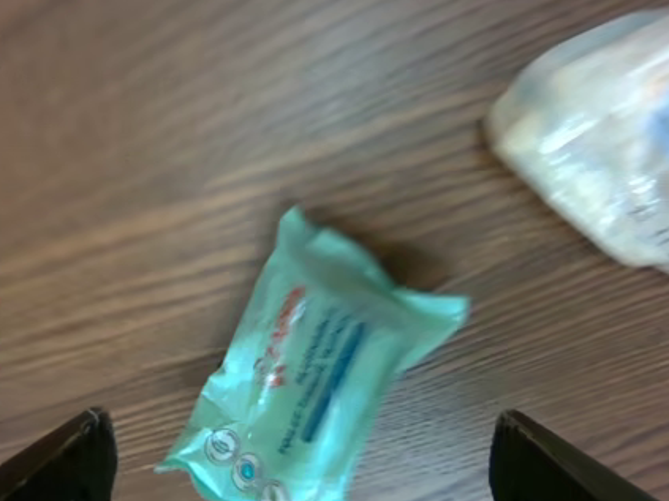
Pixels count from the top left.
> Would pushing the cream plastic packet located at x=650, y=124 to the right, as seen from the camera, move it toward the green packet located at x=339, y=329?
no
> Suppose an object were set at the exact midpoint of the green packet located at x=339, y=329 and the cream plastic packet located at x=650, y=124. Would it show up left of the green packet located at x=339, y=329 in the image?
no
